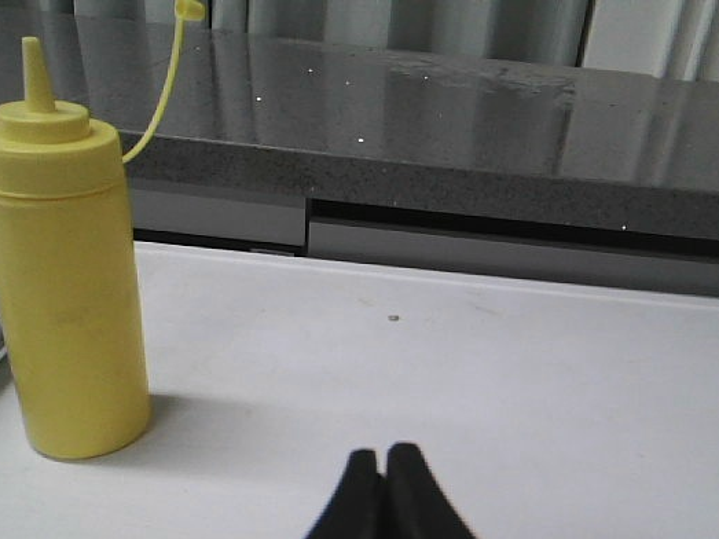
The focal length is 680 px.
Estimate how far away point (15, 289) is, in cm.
30.3
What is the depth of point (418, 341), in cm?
48.9
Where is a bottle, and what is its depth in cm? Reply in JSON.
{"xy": [50, 189], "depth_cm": 28.3}
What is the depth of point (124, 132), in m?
0.547
